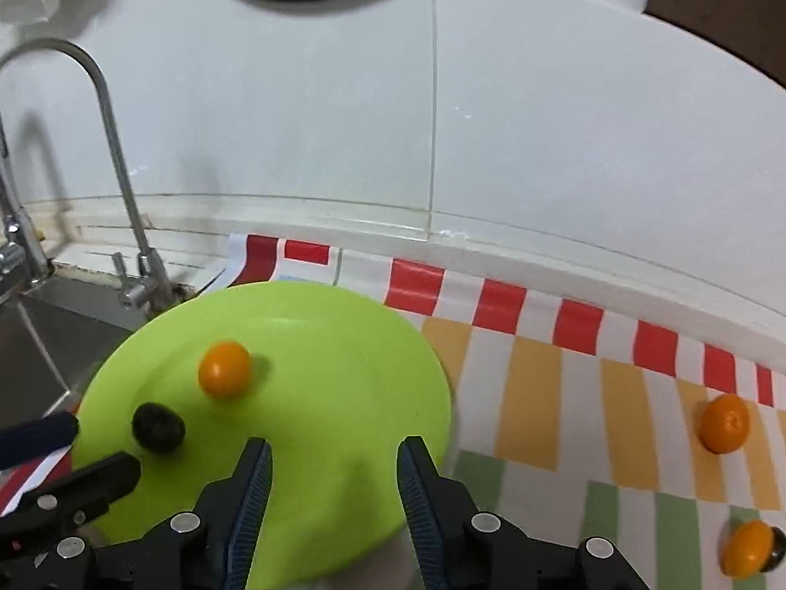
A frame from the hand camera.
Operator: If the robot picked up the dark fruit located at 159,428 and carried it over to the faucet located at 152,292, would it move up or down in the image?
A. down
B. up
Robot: B
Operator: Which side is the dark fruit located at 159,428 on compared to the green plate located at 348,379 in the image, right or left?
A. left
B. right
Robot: A
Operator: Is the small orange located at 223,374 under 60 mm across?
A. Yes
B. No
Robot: A
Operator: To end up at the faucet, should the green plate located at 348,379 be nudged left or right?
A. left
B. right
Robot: A
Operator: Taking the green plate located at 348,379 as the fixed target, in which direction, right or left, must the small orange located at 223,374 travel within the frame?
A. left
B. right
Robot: B
